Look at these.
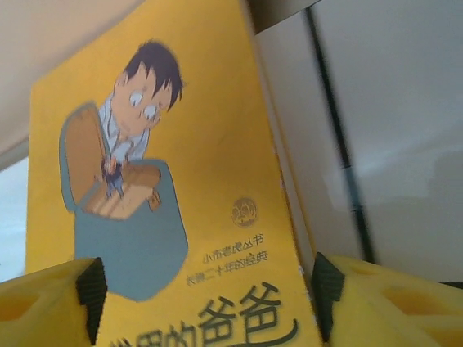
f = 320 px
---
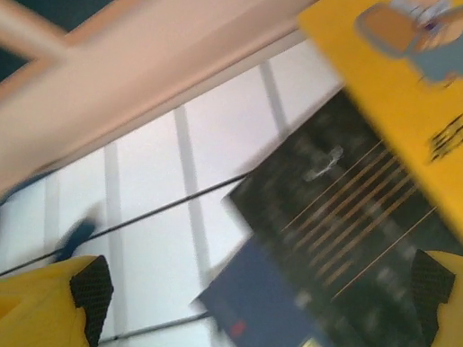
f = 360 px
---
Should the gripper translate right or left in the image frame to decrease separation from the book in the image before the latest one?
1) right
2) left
2) left

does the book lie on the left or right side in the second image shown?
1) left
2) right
2) right

